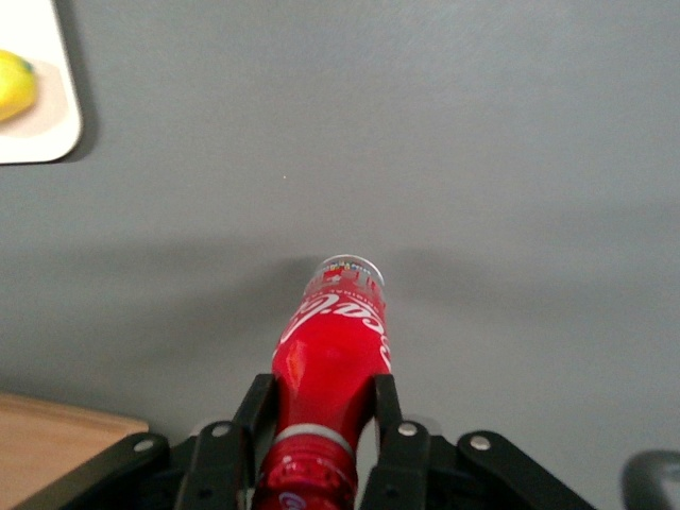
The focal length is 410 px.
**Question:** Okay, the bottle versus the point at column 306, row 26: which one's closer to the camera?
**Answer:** the bottle

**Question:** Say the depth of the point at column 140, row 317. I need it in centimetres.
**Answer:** about 38.7 cm

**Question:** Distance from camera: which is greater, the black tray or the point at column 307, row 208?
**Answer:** I can't see the black tray here.

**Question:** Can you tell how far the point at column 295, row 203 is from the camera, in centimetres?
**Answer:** about 36.3 cm

